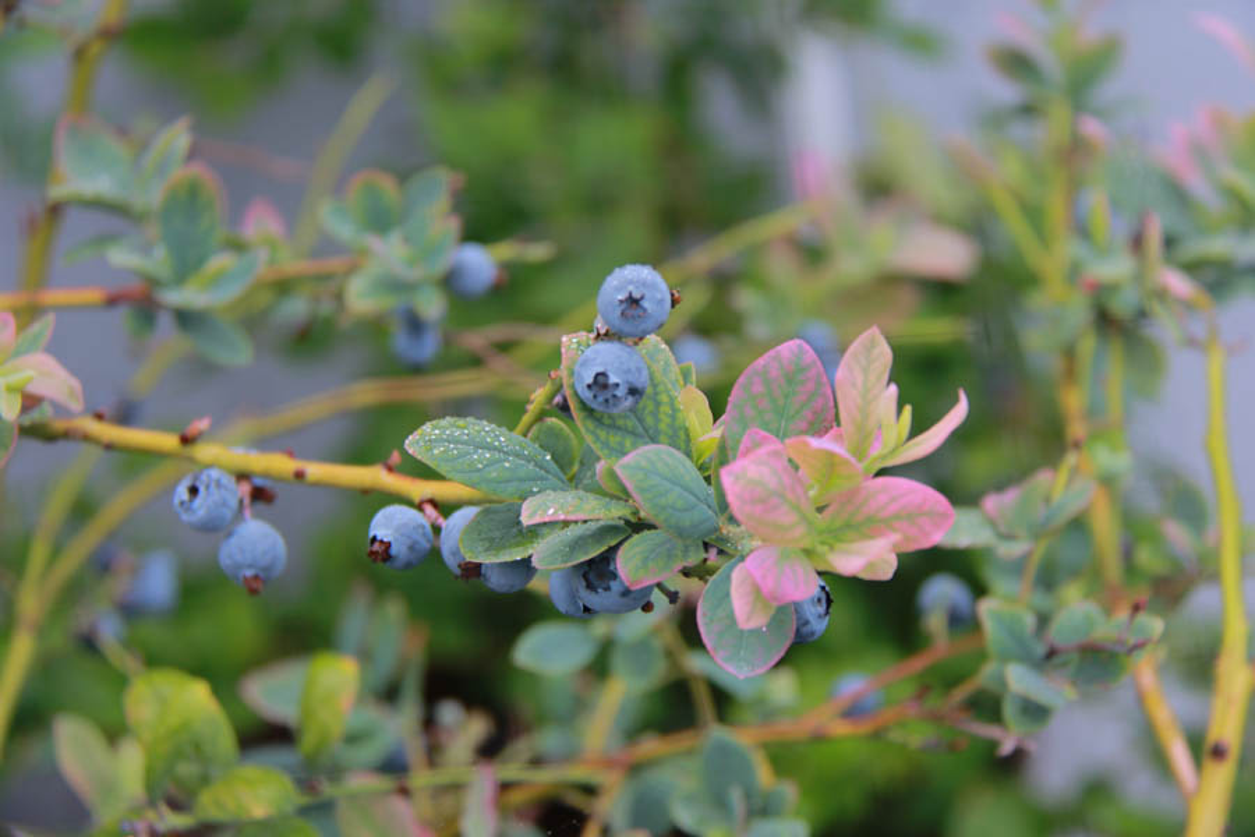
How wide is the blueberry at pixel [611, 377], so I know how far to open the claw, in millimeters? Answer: 12 millimeters or so.
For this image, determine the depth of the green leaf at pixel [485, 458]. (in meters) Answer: Its depth is about 0.252 meters.
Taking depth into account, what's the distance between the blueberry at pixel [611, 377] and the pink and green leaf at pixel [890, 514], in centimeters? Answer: Roughly 5.0 centimeters in a straight line.
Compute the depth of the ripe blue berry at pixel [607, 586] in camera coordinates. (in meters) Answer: The camera is 0.253 meters from the ripe blue berry at pixel [607, 586].
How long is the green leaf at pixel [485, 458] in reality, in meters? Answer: I make the green leaf at pixel [485, 458] about 0.027 meters.
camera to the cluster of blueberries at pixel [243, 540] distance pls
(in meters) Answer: That's 0.303 meters.
